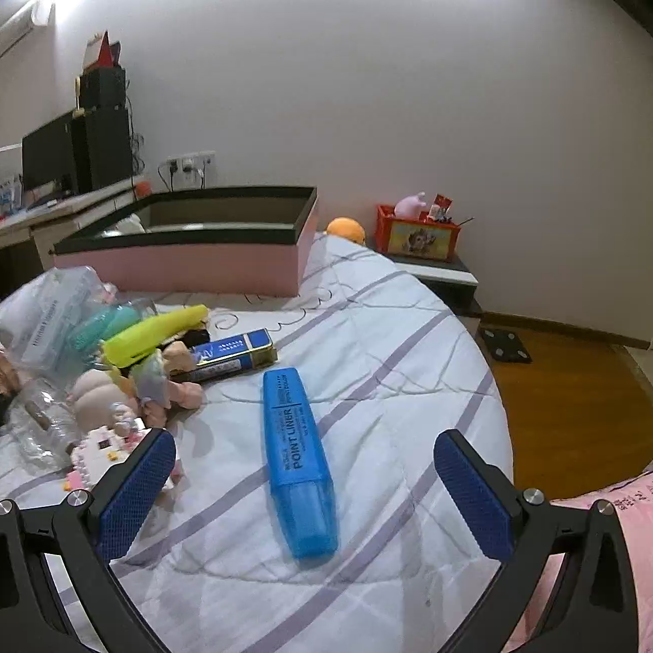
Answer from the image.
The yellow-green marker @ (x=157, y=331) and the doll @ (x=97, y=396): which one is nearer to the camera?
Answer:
doll
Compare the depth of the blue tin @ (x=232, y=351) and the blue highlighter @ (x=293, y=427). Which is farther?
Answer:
blue tin
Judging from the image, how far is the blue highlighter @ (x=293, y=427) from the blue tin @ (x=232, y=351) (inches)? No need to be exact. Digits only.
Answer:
3
